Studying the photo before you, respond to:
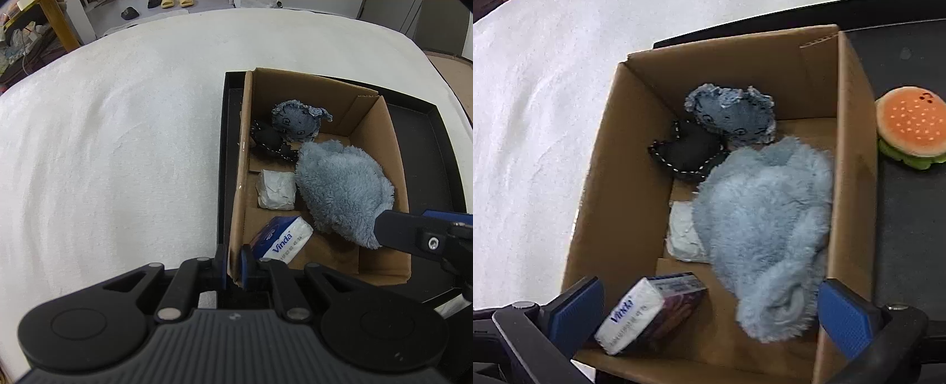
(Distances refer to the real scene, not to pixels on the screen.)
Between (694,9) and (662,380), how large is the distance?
1.227 feet

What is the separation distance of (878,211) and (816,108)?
82 mm

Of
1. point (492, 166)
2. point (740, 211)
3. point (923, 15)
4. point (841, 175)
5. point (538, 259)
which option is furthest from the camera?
point (492, 166)

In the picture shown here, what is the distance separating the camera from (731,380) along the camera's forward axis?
0.198 metres

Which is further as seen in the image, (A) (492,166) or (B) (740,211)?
(A) (492,166)

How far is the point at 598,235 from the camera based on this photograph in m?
0.243

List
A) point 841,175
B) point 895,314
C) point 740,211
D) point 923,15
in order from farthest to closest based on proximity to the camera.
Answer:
point 923,15
point 740,211
point 841,175
point 895,314

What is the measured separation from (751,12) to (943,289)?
0.304 meters

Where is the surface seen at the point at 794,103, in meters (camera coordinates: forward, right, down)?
(0.280, 0.059, -0.061)

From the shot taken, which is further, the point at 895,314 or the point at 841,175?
the point at 841,175

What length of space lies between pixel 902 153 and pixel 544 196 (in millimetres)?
341

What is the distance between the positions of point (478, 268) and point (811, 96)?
40.2 cm

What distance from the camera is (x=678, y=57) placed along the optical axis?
0.254 metres

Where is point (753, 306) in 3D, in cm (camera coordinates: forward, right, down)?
(18.2, 2.0, 5.2)

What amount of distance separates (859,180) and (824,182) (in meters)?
0.019

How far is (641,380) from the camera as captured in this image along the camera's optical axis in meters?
0.185

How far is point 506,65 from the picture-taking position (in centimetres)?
57.0

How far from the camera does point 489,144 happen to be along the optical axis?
1.672 ft

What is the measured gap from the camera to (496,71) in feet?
1.893

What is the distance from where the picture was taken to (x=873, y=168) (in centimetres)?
23.1

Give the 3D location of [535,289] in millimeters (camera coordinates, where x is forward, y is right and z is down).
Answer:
(371, -168, 95)

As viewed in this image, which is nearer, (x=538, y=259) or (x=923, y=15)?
(x=923, y=15)

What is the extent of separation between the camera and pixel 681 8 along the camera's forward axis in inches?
16.89
